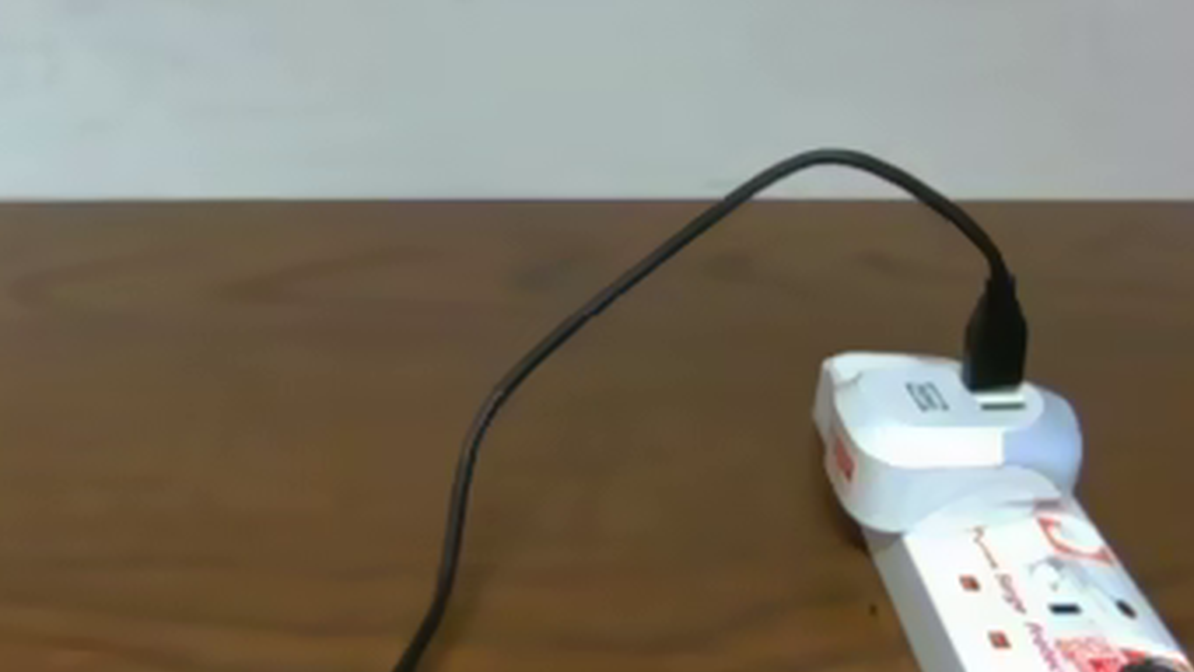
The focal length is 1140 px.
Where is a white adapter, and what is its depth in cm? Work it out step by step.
Pixel: (1027, 614)
Opposite edges: (915, 652), (1116, 560)
Size in pixels = √((1116 − 915)² + (652 − 560)²) = 221 px
Real size ≈ 6.4 cm
Depth = focal length × real size / size in pixels = 1140 × 6.4 / 221 = 33.0 cm
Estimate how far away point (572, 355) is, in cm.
46.9
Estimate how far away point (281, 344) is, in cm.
48.0
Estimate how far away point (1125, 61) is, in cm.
57.1
